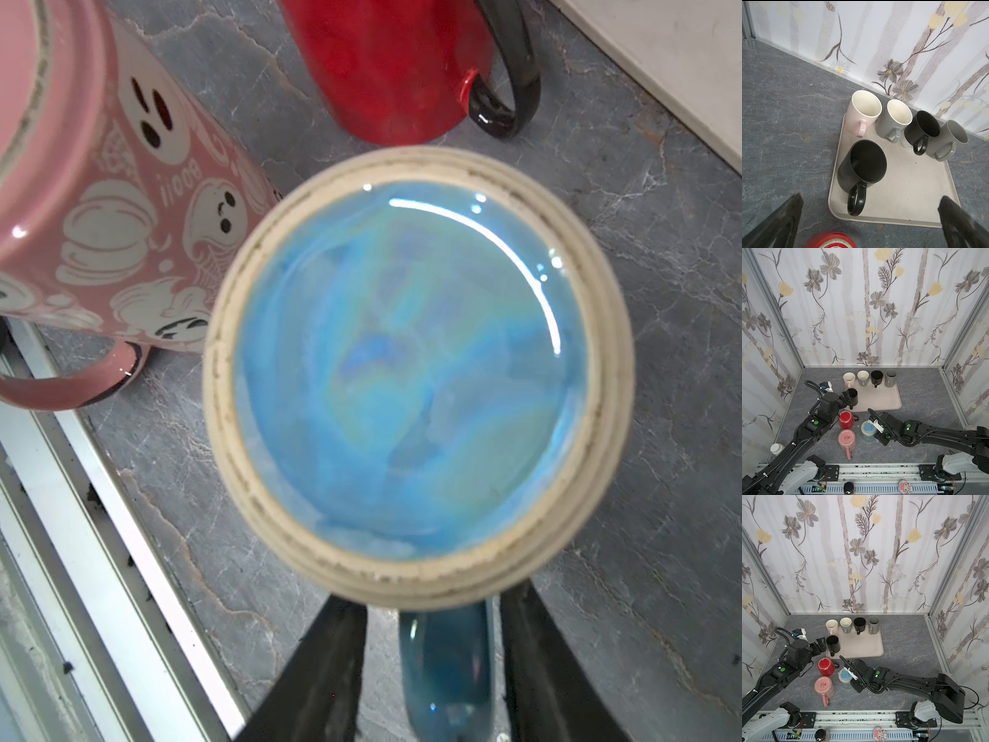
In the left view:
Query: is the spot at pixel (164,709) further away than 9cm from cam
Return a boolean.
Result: True
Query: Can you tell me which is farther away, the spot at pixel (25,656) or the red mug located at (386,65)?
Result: spot at pixel (25,656)
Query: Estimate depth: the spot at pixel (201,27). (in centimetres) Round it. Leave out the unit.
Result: 24
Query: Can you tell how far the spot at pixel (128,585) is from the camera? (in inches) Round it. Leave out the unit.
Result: 8
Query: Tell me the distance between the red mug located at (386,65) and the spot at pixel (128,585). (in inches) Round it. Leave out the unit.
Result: 9
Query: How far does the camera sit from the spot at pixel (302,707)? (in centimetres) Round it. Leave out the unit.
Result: 7
